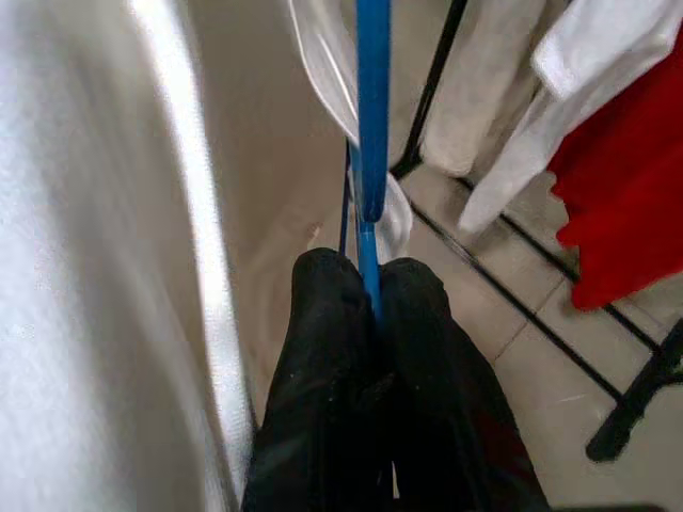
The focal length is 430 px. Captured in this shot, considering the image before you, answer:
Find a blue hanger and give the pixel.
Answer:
[372,106]

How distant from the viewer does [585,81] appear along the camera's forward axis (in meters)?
0.390

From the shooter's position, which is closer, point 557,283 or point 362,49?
point 362,49

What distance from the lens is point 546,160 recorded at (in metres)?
0.528

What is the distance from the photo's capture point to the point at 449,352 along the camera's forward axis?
65 millimetres

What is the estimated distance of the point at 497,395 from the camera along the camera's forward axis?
0.064 meters

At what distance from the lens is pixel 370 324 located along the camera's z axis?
7.7 cm

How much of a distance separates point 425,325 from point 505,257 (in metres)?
0.855

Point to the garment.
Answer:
(106, 268)

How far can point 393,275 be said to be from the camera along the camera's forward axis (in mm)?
84

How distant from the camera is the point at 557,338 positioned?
0.820m

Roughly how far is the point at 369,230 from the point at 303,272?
0.058ft

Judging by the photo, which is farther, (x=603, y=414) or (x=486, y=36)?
(x=603, y=414)

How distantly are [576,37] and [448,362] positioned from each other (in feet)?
1.360

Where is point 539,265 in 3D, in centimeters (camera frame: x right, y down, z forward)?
(38.6, 3.4, 86.7)

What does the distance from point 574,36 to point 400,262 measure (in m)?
0.391

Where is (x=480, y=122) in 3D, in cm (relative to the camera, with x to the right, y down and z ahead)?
(15.8, -15.1, 51.3)

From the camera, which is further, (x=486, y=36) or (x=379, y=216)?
(x=486, y=36)

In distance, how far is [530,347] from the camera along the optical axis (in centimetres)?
80.0
